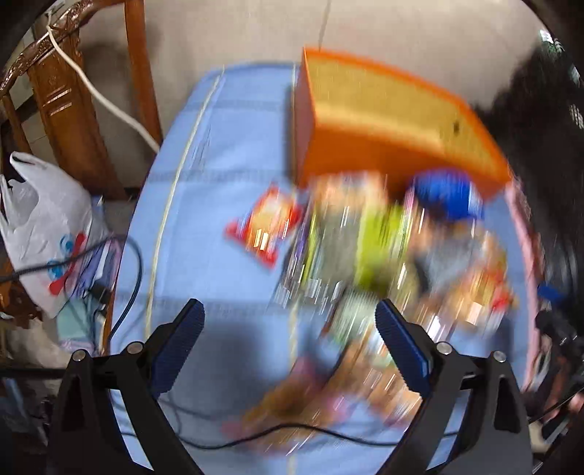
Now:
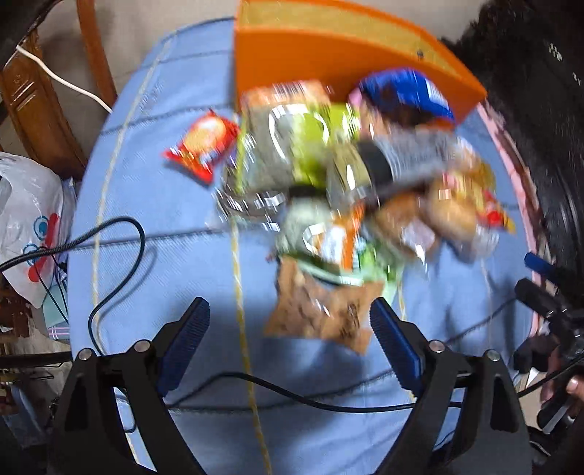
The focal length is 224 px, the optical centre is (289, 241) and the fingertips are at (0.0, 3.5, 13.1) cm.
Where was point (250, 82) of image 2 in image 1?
[318, 167]
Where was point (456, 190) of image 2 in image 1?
[473, 287]
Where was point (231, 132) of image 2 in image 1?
[294, 214]
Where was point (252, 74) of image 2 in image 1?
[320, 160]
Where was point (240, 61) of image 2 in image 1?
[312, 149]
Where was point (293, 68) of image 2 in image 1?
[358, 159]
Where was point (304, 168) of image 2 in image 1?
[364, 270]
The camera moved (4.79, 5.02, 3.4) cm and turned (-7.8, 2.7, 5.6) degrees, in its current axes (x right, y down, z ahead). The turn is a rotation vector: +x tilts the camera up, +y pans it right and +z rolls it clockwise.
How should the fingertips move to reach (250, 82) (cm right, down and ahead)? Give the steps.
In image 1: (318, 167)
Lens distortion: too large to triangulate
Depth by eye ~ 18.8 cm
Right of the camera ~ -4.0 cm
Down from the camera ~ -16.5 cm
Offset = (right, down, depth) - fingertips = (-4.0, -16.5, 18.8) - (0.0, 3.5, 13.1) = (-4.0, -20.0, 5.7) cm
If I closed now, would that point be between the fingertips? no
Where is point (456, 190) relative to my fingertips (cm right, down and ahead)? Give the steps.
In image 1: (473, 287)
Lens distortion: too large to triangulate
Depth by eye ~ 14.3 cm
Right of the camera ~ 13.7 cm
Down from the camera ~ -4.2 cm
Offset = (right, down, depth) - fingertips = (13.7, -4.2, 14.3) - (0.0, 3.5, 13.1) = (13.7, -7.7, 1.2) cm
If I closed now, would that point be between the fingertips? no
